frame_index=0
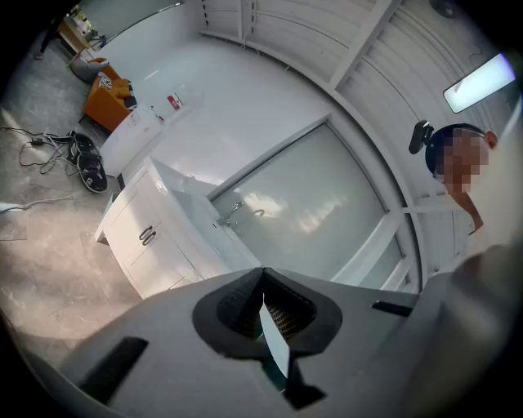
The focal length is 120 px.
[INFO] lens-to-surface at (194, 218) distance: 87.8 centimetres.
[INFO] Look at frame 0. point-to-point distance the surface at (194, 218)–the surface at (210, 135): 78.0 centimetres.
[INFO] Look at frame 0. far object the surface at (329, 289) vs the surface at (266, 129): The surface at (266, 129).
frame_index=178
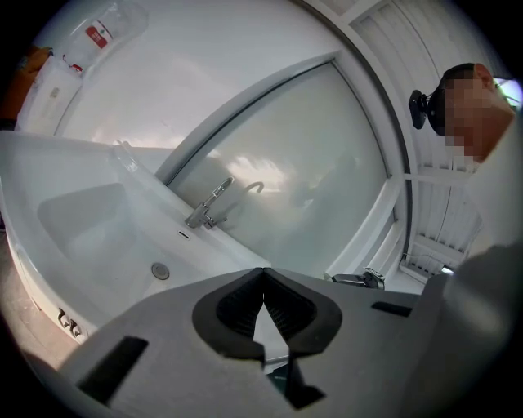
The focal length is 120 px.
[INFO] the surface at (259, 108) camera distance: 62.1 centimetres.
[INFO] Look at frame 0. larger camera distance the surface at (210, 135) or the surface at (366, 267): The surface at (366, 267).
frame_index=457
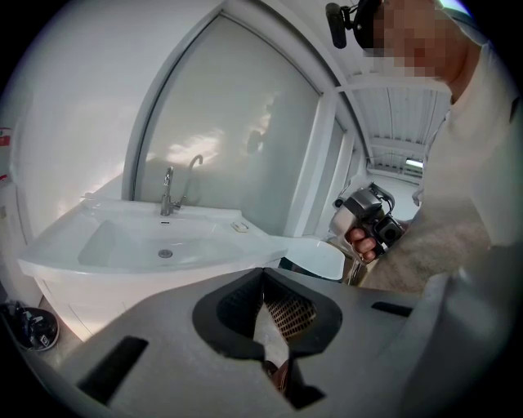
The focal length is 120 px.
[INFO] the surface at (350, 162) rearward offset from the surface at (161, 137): 201.4 centimetres.
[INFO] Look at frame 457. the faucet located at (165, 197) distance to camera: 54.1 centimetres.
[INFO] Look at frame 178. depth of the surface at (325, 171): 85.6 centimetres.
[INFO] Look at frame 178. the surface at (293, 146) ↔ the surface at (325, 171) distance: 32.8 centimetres.
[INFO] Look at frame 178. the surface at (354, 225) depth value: 114.2 centimetres.
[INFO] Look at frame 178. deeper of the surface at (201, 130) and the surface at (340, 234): The surface at (340, 234).
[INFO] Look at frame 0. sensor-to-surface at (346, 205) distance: 139.6 centimetres.
